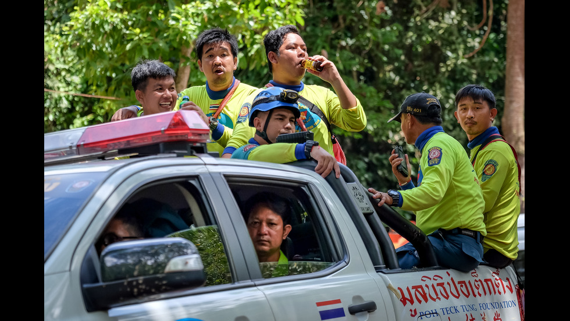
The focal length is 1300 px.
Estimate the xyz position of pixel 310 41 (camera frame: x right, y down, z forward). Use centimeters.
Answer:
(44, -204, 2233)

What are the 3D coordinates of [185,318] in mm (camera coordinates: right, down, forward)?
(-329, 523, 4309)

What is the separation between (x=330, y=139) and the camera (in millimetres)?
8977

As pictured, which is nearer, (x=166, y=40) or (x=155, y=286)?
(x=155, y=286)

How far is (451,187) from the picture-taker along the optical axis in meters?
7.54

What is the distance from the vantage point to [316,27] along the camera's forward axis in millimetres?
22937

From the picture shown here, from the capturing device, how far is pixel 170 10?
48.7ft

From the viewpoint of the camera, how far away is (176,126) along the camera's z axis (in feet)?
16.4

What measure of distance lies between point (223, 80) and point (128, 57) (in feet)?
20.4

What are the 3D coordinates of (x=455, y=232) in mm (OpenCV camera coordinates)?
(979, 410, 7445)

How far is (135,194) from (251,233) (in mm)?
969

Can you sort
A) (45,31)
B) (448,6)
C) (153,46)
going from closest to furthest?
(153,46), (45,31), (448,6)

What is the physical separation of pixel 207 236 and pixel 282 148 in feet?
5.89

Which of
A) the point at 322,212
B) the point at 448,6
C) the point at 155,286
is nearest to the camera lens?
the point at 155,286

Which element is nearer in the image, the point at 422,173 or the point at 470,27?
the point at 422,173

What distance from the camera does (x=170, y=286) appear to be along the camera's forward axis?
4.00 m

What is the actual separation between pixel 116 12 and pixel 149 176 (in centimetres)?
1113

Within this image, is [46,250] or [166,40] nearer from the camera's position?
[46,250]

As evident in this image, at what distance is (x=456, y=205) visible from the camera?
24.7ft

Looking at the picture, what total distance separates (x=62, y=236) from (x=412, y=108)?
443 cm

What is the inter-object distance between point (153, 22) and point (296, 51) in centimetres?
643

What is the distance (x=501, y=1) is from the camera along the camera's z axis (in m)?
29.3

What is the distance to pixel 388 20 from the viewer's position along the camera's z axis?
89.0 feet
